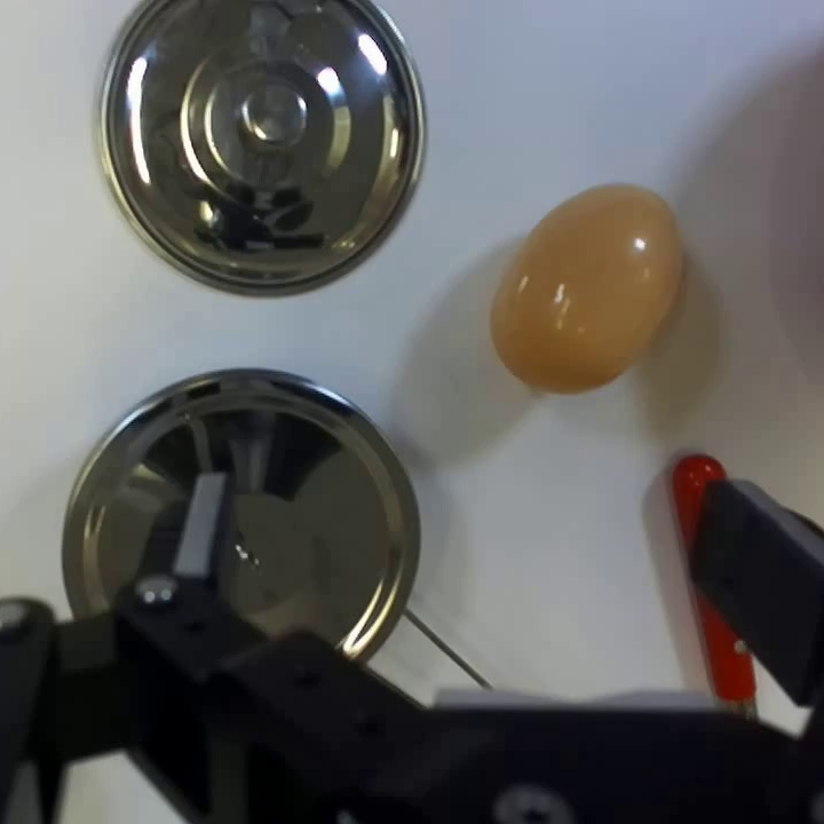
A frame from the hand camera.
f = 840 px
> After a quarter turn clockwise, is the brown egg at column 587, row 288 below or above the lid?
below
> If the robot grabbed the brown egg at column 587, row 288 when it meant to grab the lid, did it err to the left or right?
right
